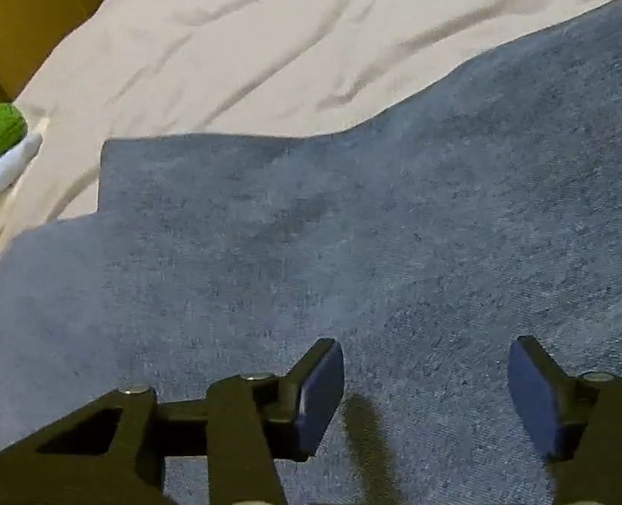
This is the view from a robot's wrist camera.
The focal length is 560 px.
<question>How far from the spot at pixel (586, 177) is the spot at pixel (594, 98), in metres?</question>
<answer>0.030 meters</answer>
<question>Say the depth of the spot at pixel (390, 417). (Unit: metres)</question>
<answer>0.163 meters</answer>
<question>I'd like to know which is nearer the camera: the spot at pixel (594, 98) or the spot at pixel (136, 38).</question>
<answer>the spot at pixel (594, 98)</answer>
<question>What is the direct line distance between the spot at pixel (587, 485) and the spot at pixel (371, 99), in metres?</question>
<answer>0.279 meters</answer>
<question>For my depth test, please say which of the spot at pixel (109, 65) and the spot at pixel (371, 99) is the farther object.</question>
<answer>the spot at pixel (109, 65)</answer>
